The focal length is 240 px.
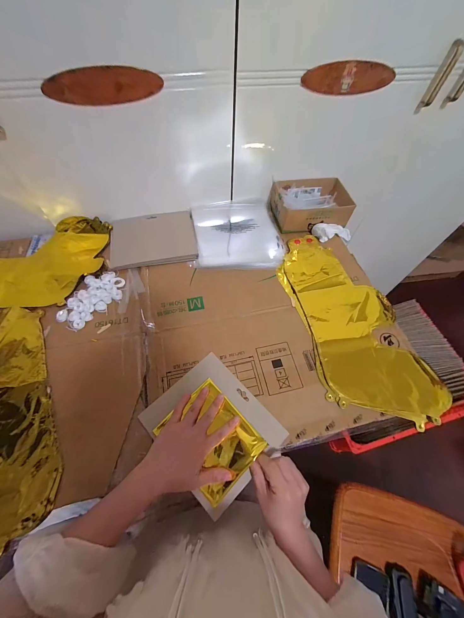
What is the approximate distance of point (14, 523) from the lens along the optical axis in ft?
1.054

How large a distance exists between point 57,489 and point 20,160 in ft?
1.973

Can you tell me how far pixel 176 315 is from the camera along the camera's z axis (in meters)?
0.492

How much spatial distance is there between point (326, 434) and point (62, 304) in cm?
55.4

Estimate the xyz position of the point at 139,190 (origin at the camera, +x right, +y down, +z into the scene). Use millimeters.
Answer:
(-236, -304, 609)

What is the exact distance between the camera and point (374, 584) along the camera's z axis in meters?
0.540

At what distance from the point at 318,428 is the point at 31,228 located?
1.270 metres

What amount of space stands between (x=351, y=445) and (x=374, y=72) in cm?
83.3

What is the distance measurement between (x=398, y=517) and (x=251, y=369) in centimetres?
60.5

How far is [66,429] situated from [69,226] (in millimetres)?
484

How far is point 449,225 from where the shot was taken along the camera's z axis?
1.031 m

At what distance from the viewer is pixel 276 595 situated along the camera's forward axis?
0.231 meters

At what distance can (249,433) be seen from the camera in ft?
1.249

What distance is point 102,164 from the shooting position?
0.549 metres

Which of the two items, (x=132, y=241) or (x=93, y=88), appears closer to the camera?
(x=93, y=88)

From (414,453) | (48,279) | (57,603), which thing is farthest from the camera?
(414,453)

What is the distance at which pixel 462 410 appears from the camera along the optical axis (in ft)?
2.198

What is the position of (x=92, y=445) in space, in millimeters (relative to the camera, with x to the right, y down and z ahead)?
(-215, 211, 369)

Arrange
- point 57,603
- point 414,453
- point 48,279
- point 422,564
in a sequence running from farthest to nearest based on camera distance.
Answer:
point 414,453 > point 422,564 > point 48,279 > point 57,603

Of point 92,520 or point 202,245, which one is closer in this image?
point 92,520

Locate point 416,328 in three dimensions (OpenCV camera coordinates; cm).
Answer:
(59.3, 6.3, 76.8)

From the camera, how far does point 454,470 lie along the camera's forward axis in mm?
1161

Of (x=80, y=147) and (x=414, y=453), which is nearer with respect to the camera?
(x=80, y=147)
